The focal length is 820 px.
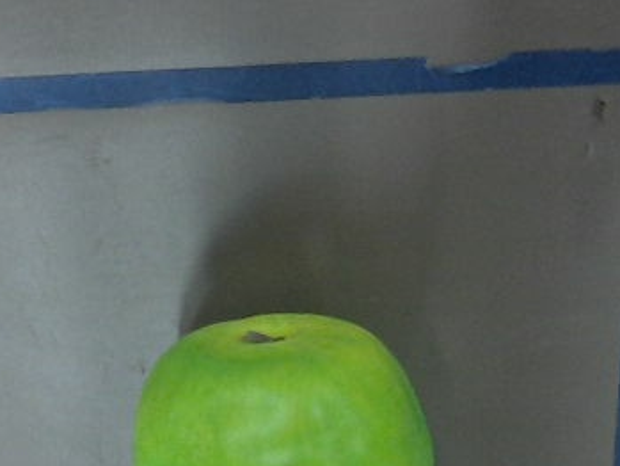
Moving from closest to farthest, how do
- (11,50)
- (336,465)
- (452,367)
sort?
(336,465) → (11,50) → (452,367)

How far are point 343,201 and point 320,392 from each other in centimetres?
6.9

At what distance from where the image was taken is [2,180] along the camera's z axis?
0.778 feet

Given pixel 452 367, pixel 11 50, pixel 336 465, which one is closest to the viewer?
pixel 336 465

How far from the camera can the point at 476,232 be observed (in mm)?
242

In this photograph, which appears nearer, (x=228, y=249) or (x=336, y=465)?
(x=336, y=465)

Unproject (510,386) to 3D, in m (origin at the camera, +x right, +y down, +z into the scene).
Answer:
(0.061, 0.047, 0.254)

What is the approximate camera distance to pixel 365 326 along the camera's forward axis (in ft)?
0.816

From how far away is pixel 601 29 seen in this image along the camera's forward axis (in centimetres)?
23.0

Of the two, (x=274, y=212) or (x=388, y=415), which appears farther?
(x=274, y=212)

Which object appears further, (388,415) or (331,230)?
(331,230)

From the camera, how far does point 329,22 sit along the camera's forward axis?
0.228 meters

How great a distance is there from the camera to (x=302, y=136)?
235 mm

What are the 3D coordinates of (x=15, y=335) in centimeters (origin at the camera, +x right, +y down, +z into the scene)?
(-9.1, 3.1, 24.8)

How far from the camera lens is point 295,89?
0.232 meters

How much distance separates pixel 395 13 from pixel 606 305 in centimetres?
10.5

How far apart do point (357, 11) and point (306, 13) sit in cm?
1.4

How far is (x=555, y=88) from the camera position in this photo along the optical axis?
23.3 cm

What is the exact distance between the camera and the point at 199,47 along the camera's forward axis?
0.752 feet

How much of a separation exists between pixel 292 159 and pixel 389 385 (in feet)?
0.235

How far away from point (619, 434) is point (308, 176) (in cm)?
12.6

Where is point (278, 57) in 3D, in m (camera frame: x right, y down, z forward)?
(-0.009, -0.048, 0.230)

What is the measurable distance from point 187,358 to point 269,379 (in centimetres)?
2.3
